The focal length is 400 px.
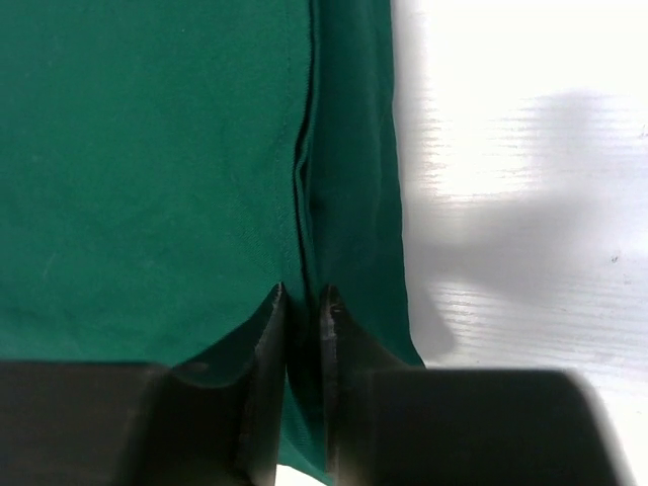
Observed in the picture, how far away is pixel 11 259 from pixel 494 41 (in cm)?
30.6

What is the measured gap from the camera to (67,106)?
0.217 metres

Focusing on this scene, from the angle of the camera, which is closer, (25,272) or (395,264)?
(395,264)

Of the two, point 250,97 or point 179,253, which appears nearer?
point 250,97

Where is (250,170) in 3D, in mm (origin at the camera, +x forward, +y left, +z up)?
(169, 31, 33)

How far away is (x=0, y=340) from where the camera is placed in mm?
270

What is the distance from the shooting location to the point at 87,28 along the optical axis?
0.655 ft

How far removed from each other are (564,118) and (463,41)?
5.1 cm

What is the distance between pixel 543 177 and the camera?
6.25 inches

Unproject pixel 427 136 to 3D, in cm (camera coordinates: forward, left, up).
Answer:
(17.6, -4.6, 5.0)

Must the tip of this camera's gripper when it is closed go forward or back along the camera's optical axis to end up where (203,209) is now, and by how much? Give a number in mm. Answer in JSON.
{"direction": "forward", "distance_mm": 45}

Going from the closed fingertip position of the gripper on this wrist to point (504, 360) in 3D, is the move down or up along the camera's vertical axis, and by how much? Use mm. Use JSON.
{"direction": "down", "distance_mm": 35}

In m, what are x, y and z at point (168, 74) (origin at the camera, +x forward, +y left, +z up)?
(0.188, 0.074, 0.084)

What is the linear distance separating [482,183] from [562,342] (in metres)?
0.076

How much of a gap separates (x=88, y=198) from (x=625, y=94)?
259 millimetres

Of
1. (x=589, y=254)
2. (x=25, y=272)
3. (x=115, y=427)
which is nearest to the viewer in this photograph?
(x=115, y=427)

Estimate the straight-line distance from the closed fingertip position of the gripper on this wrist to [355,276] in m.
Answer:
0.019

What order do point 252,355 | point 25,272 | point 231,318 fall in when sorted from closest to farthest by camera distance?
1. point 252,355
2. point 231,318
3. point 25,272

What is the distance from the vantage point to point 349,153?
0.143 meters

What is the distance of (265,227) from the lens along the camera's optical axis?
0.557 ft

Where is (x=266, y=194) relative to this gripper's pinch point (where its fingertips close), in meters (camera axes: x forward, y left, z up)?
(0.012, 0.017, 0.039)

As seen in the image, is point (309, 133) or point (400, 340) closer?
point (309, 133)

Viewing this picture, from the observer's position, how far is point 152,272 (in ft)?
0.705

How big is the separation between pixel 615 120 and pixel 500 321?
0.091 m

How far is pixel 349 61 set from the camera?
0.455ft

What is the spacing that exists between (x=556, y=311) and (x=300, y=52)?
146 millimetres

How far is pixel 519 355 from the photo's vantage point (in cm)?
17.7
